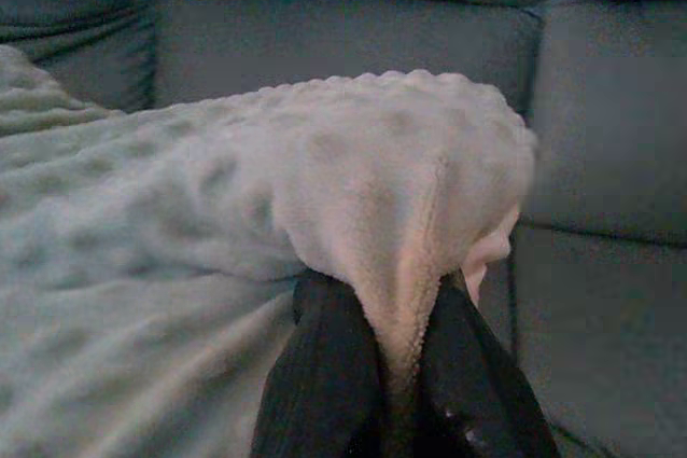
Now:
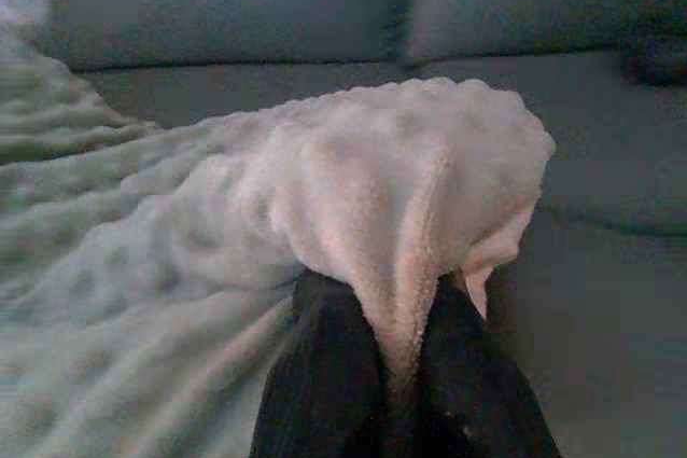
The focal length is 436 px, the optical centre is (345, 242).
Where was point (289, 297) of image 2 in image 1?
moved
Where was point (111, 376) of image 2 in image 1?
moved
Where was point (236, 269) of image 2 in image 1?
moved
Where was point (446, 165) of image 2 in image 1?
moved
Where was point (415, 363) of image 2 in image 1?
on the gripper
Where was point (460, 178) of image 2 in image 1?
moved
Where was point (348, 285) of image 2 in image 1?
moved
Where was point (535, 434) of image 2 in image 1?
on the gripper
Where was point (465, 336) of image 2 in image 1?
on the gripper
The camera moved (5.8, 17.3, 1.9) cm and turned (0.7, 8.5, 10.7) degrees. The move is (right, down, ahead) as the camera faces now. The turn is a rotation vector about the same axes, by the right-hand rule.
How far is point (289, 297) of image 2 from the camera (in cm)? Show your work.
Same point in image 1: it moved, so can't triangulate
Estimated depth ≈ 10.1 cm
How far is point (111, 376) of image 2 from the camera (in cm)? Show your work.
Same point in image 1: it moved, so can't triangulate
Estimated depth ≈ 9.4 cm
